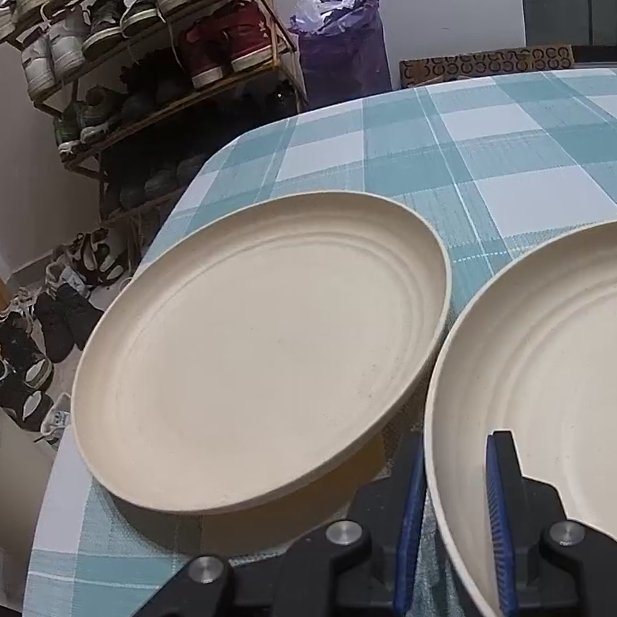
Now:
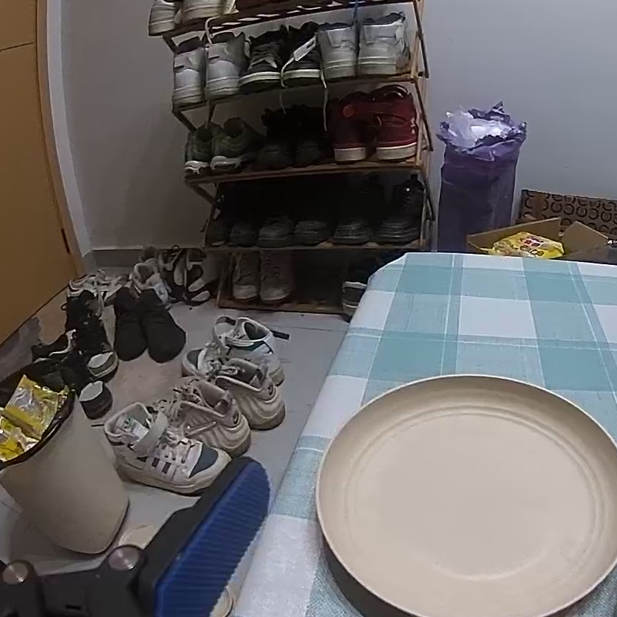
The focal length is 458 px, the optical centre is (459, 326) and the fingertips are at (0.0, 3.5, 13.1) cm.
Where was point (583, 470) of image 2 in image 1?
[397, 273]
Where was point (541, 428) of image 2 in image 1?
[347, 239]
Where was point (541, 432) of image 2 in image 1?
[347, 244]
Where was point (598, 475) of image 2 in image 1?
[415, 272]
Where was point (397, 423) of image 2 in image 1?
[180, 288]
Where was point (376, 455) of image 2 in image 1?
[151, 331]
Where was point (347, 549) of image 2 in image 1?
[100, 455]
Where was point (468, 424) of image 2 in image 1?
[260, 261]
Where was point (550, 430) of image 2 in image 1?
[357, 238]
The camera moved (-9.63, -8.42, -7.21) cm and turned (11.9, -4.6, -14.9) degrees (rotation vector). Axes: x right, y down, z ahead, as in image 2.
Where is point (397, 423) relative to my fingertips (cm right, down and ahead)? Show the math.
In image 1: (180, 288)
Lens distortion: too large to triangulate
Depth by eye ≈ 32.2 cm
Right of the camera ≈ -4.5 cm
Down from the camera ≈ 7.0 cm
From the fingertips = (right, down, depth) − fingertips = (-4.5, 7.0, 32.2) − (0.0, 3.5, 13.1) = (-4.5, 3.5, 19.1) cm
Would closing now pinch that exact spot? no
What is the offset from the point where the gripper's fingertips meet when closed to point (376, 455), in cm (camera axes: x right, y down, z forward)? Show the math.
In image 1: (151, 331)
Lens distortion: too large to triangulate
Depth by eye ≈ 30.0 cm
Right of the camera ≈ -5.6 cm
Down from the camera ≈ 8.8 cm
From the fingertips = (right, down, depth) − fingertips = (-5.6, 8.8, 30.0) − (0.0, 3.5, 13.1) = (-5.6, 5.3, 16.9) cm
Would closing now pinch that exact spot? no
